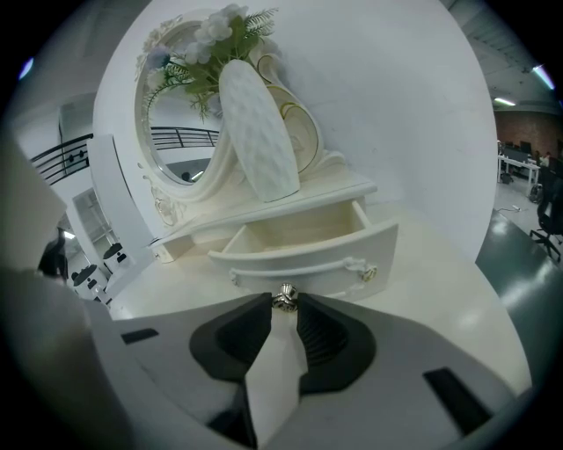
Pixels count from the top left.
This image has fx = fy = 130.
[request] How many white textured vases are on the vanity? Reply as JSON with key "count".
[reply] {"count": 1}
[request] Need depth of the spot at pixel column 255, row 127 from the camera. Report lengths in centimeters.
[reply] 12.4 cm.
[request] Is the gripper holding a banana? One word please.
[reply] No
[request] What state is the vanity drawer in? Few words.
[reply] pulled open
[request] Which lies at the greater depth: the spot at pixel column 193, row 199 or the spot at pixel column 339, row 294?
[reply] That's the spot at pixel column 193, row 199.
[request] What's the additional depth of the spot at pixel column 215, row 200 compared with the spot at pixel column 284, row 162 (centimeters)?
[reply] About 19.2 cm.
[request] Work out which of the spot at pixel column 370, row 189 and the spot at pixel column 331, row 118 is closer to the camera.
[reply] It looks like the spot at pixel column 370, row 189 is nearer.
